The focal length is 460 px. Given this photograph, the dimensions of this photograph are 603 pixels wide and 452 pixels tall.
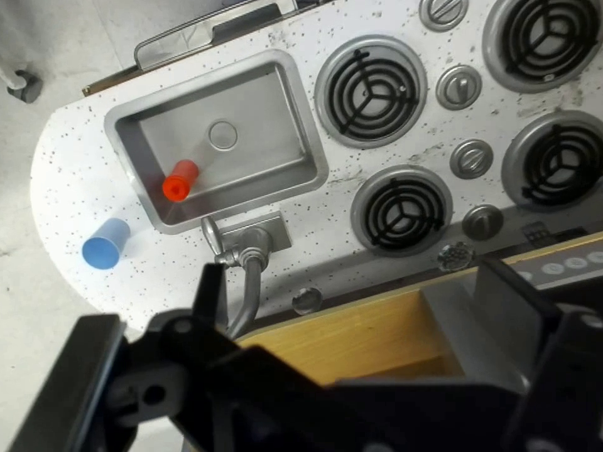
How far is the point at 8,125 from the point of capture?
108.4 centimetres

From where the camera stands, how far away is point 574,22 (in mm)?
517

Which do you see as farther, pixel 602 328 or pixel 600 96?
pixel 600 96

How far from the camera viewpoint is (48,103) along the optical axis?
106.7cm

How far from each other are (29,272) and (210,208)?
2.993ft

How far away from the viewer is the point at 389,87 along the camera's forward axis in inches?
21.00

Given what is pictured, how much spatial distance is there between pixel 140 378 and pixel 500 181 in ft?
1.89

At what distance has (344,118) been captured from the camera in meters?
0.55

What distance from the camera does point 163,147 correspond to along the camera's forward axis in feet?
2.10

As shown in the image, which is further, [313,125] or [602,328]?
[313,125]

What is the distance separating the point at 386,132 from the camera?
559 mm

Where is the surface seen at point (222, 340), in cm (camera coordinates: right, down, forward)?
(-1.9, 2.7, 10.7)

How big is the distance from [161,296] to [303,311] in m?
0.21

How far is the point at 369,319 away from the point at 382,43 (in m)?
0.31

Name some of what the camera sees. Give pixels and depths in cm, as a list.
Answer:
- white desk (60, 157): 57.5 cm
- blue cup (106, 244): 54.3 cm
- red sauce bottle (181, 178): 57.5 cm
- sink (262, 120): 62.9 cm

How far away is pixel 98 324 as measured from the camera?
0.354 feet

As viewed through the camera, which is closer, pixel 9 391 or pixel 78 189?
pixel 78 189

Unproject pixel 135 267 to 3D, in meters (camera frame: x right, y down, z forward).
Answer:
(-0.235, 0.058, 0.639)
